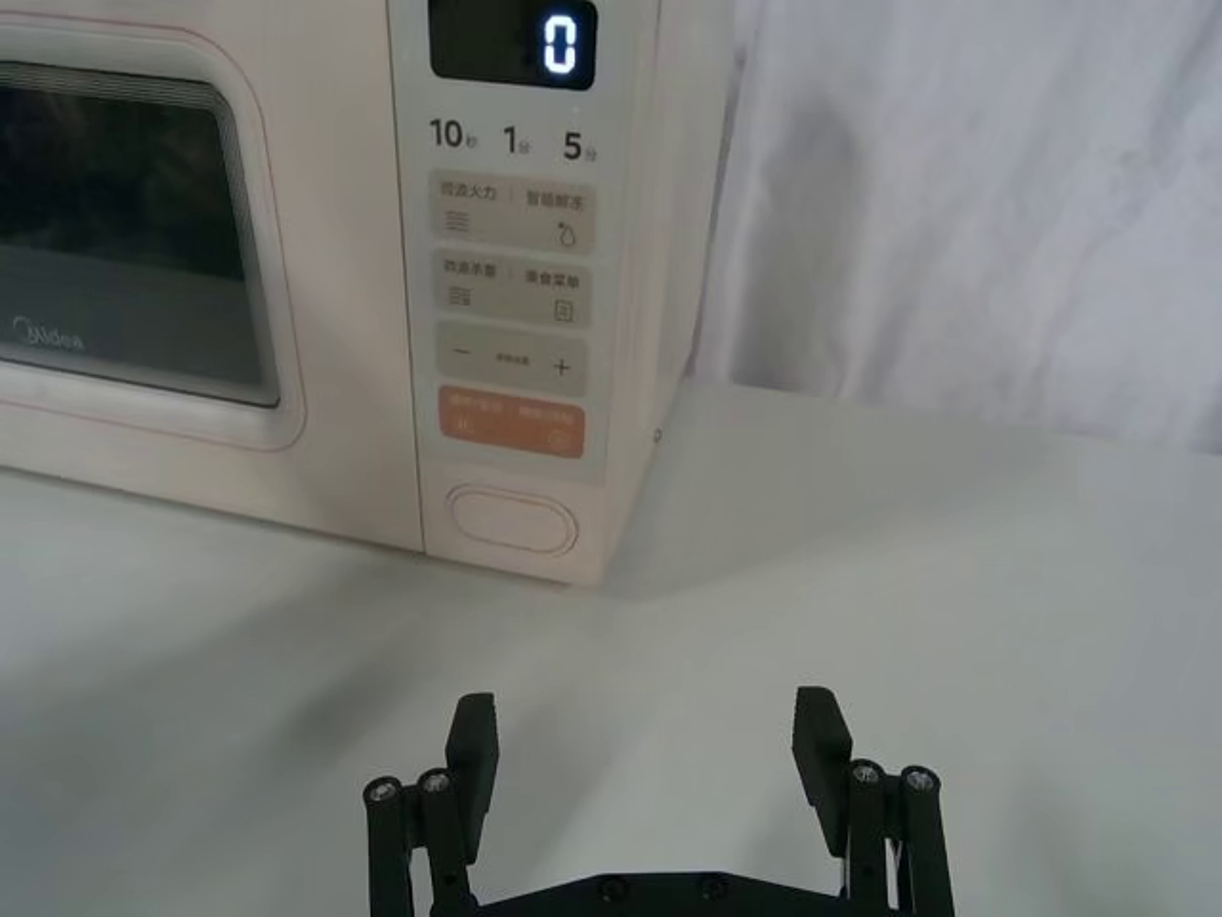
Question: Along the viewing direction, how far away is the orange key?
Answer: It's 0.291 metres away.

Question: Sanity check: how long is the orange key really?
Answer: Best guess, 0.058 metres.

